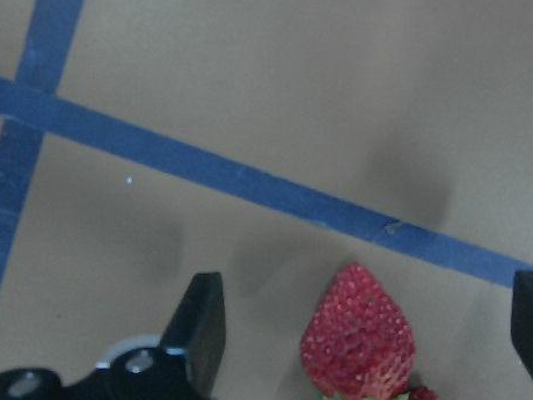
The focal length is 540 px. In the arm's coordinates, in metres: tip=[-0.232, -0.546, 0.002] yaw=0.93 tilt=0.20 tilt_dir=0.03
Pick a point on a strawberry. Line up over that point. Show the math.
Strawberry: pixel (358, 348)
Spot straight below the gripper: (367, 292)
Error right in the image ≈ -0.005 m
Error up in the image ≈ -0.005 m
Image right, in the arm's axes = (cos(yaw), sin(yaw)) = (cos(0.93), sin(0.93)) = (0.598, 0.802)
Image up, in the arm's axes = (-sin(yaw), cos(yaw)) = (-0.802, 0.598)
Move = error right * image right + error up * image up = -0.005 * (0.598, 0.802) + (-0.005) * (-0.802, 0.598) = (0.001, -0.007) m
New position = tip + move = (-0.232, -0.546) + (0.001, -0.007) = (-0.231, -0.553) m
Length of the move = sqrt(0.001^2 + (-0.007)^2) = 0.007 m
Lined up before the move (within 0.02 m)? 0.007 < 0.02, so yes
